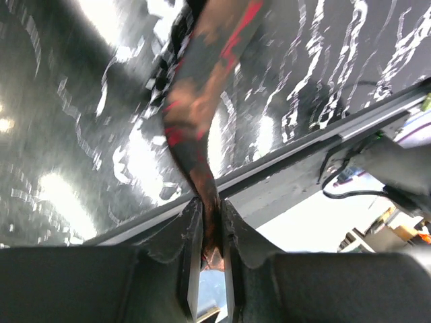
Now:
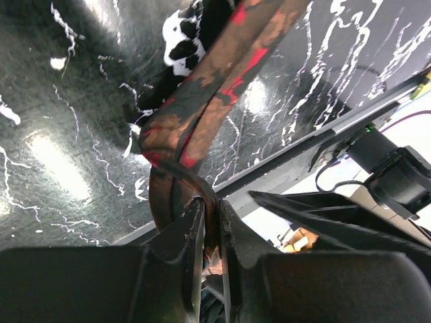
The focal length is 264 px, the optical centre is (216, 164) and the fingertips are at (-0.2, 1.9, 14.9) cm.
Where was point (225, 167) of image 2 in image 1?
[222, 156]
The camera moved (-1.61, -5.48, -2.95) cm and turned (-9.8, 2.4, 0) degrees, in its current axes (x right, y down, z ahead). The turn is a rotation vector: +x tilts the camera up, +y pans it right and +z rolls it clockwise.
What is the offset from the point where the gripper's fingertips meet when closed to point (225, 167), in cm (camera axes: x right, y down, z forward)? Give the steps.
Same point in image 1: (222, 156)
Lens distortion: small
With the camera's turn undone = (222, 156) rotated by (9.8, -2.4, 0) degrees = (211, 110)
Disparity in y = 110 - 167 = -57 px
Pixels from centre = 110 - 164 = -54 px
Depth = (focal length · move down - pixels from centre · move ahead) / disparity = (264 · (-5.48) - (-54) · (-2.95)) / (-57) = (-1446.72 - 159.3) / (-57) = -1606.02 / (-57) = 28.2 cm
Right of the camera = (x - centre x) · depth / focal length = (225 - 216) · 28.2 / 264 = 1.0 cm
Down from the camera = (y - centre y) · depth / focal length = (167 - 164) · 28.2 / 264 = 0.3 cm
From the fingertips = (right, down, depth) - fingertips = (1.0, 0.3, 28.2) - (-0.2, 1.9, 14.9) = (1.2, -1.6, 13.3) cm
Between the fingers? no
